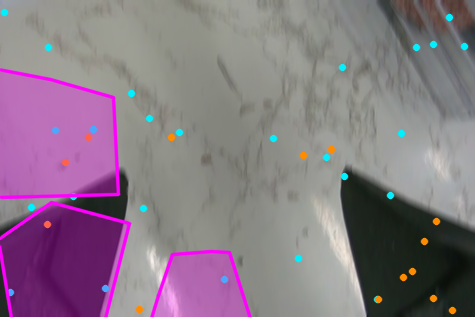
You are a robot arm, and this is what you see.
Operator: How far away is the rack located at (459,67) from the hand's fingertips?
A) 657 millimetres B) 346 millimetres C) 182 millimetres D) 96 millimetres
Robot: B
